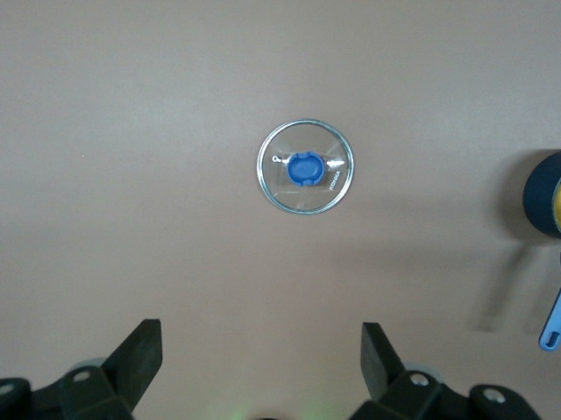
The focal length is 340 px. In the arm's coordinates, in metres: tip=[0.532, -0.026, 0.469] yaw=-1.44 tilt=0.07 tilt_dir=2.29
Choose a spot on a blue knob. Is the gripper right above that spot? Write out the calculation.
Blue knob: at (304, 168)
Going straight down, the gripper lands at: (293, 214)
Gap right in the image ≈ 0.022 m
Gap up in the image ≈ 0.085 m
Image right, in the arm's axes = (cos(yaw), sin(yaw)) = (cos(-1.44), sin(-1.44)) = (0.130, -0.991)
Image up, in the arm's axes = (-sin(yaw), cos(yaw)) = (0.991, 0.130)
Move = gap right · image right + gap up · image up = 0.022 · (0.130, -0.991) + 0.085 · (0.991, 0.130) = (0.087, -0.011) m
New position = tip + move = (0.532, -0.026) + (0.087, -0.011) = (0.619, -0.037) m
Distance to move = √(0.087² + (-0.011)²) = 0.088 m
Lined up (within 0.02 m)? 0.088 ≥ 0.02, so no
